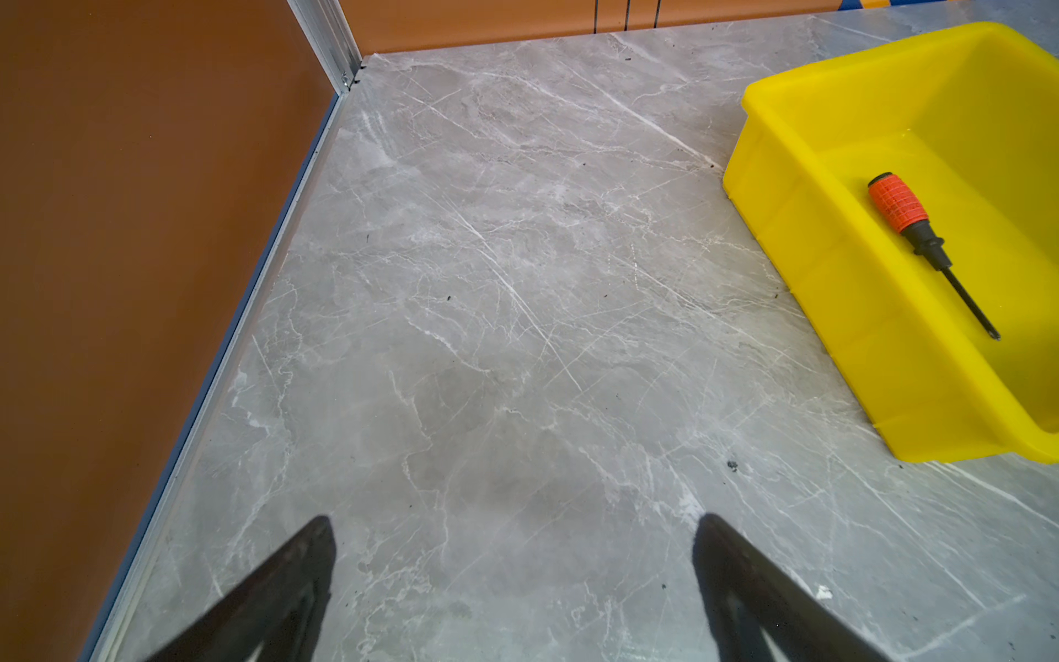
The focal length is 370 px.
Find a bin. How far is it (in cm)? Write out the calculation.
Position in the image: (830, 298)
Edge pixels: (891, 43), (891, 450)
Apparent span = 450 - 43 = 407 px
Real span: about 25.1 cm
Distance = focal length * real span / apparent span = 370 * 25.1 / 407 = 22.8 cm
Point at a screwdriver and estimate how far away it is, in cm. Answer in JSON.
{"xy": [917, 229], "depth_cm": 25.5}
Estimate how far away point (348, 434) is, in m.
0.257
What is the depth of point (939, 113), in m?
0.286
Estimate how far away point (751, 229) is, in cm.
28.6
